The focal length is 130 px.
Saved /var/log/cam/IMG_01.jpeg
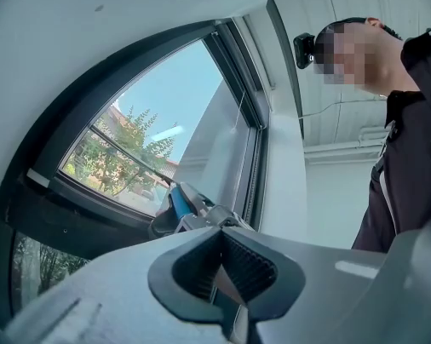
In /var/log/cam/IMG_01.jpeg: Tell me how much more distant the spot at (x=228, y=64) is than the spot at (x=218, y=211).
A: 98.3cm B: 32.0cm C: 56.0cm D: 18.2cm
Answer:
B: 32.0cm
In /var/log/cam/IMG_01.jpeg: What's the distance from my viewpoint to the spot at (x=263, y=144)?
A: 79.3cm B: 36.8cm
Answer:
A: 79.3cm
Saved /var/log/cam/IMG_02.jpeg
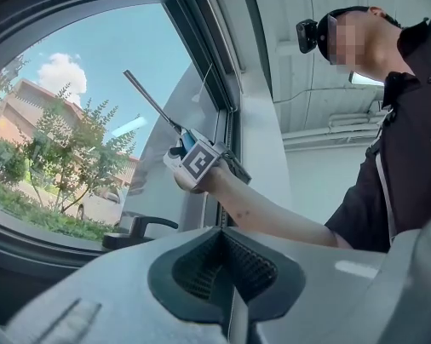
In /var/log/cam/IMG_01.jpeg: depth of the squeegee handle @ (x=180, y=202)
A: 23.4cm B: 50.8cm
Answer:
A: 23.4cm
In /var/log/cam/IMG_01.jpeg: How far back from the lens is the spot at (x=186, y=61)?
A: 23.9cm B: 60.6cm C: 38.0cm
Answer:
C: 38.0cm
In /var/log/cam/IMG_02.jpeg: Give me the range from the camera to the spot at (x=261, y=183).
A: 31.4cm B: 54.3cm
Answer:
B: 54.3cm
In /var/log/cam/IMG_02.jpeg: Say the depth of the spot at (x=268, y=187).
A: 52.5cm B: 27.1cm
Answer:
A: 52.5cm
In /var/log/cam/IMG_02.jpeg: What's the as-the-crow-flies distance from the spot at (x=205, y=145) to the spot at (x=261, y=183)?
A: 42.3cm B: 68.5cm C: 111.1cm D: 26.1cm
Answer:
A: 42.3cm
